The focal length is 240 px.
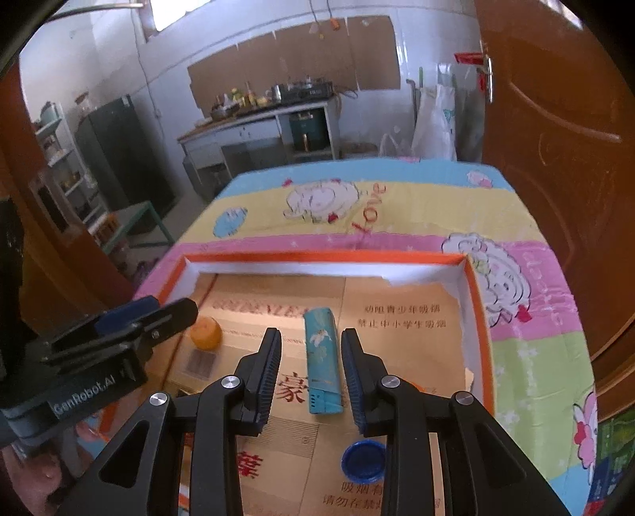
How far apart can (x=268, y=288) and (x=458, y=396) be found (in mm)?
197

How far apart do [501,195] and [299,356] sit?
1.199 ft

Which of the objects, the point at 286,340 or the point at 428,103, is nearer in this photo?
the point at 286,340

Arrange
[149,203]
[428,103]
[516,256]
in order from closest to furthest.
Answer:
[516,256] → [428,103] → [149,203]

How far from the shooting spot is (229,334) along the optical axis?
0.206 meters

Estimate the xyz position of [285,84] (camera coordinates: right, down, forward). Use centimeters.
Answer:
(-22.7, -151.3, 155.1)

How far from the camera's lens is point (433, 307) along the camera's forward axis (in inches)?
7.25

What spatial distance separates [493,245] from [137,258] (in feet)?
7.445

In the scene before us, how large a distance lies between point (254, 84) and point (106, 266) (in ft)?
6.769

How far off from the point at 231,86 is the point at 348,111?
1048mm

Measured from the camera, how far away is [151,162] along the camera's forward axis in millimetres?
2089

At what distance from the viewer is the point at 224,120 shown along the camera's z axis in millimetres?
1428

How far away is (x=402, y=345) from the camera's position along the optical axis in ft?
0.559

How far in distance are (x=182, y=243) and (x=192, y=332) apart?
0.651 ft

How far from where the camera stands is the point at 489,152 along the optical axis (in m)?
0.667

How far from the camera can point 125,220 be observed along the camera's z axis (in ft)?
3.933

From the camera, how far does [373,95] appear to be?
1473 millimetres

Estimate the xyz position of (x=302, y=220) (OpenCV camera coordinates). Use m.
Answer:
(-0.014, -0.066, 0.312)

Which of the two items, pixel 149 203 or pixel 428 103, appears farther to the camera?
pixel 149 203

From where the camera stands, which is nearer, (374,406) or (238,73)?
(374,406)

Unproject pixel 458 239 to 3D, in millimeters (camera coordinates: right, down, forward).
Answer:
(164, -36, 240)

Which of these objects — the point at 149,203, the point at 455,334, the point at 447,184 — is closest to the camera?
the point at 455,334

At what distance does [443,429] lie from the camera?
6.2 cm
